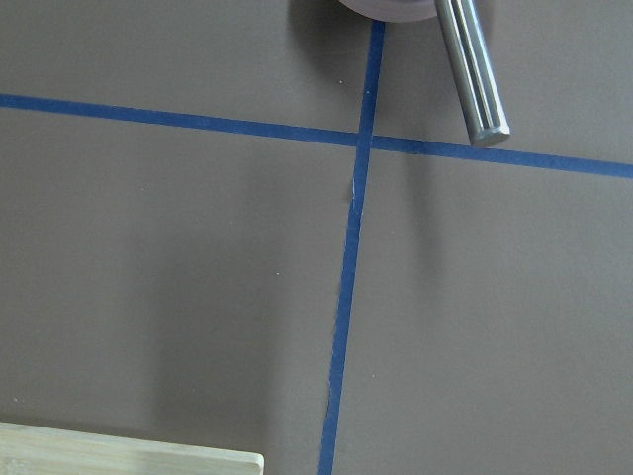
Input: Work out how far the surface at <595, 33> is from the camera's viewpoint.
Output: 0.337 m or so.
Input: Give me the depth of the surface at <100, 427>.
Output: It's roughly 0.334 m from the lens.
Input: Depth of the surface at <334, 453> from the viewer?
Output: Close to 0.331 m.
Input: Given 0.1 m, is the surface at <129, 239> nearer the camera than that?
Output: no
